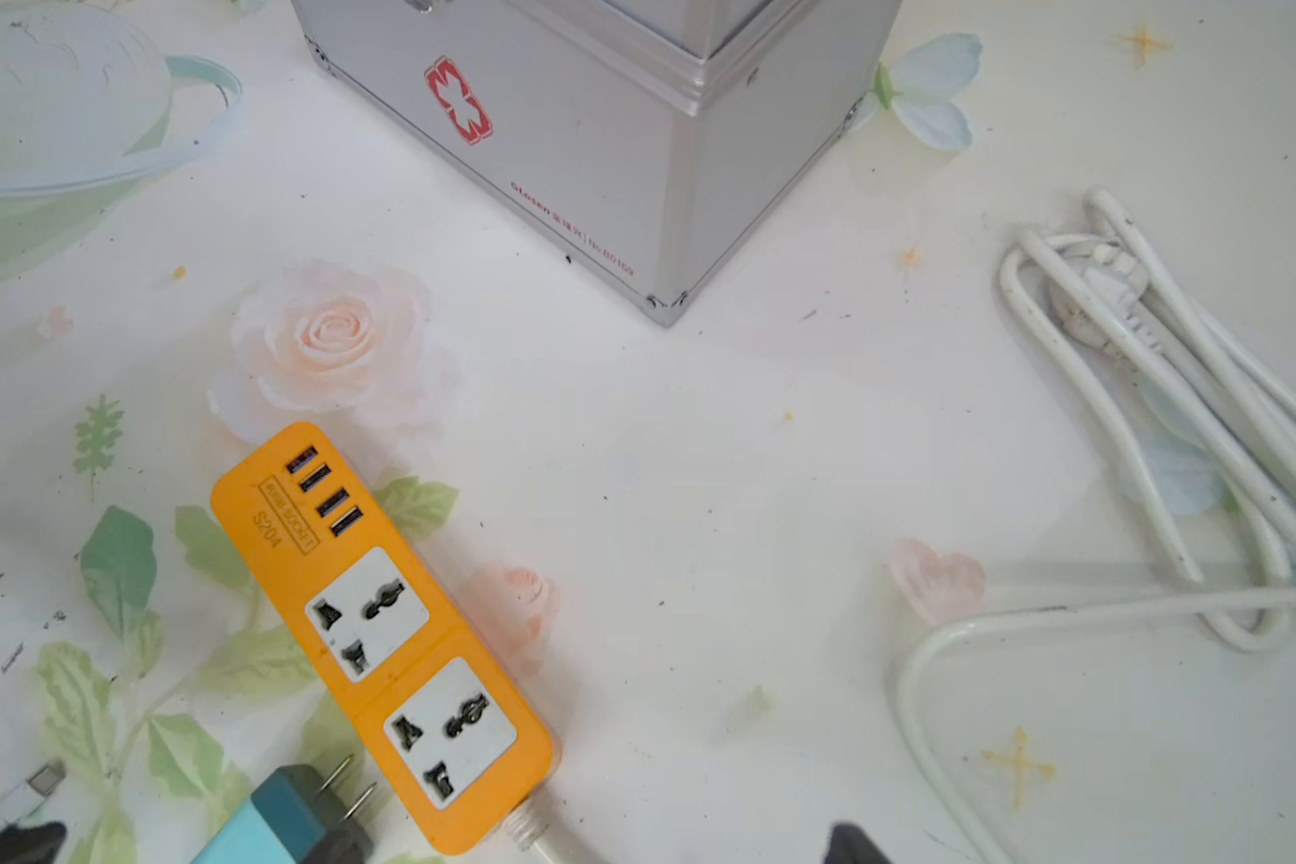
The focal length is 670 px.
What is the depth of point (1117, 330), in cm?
27.4
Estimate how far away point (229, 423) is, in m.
0.300
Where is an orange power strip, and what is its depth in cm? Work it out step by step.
Pixel: (463, 750)
Edges: (246, 459), (509, 812)
Apparent span = sqrt((509 - 246)^2 + (812 - 459)^2) = 440 px
Actual span ≈ 15.8 cm
Distance = focal length * actual span / apparent span = 670 * 15.8 / 440 = 24.1 cm
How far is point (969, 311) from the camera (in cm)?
31.3
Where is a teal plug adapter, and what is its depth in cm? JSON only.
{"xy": [291, 812], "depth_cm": 22.3}
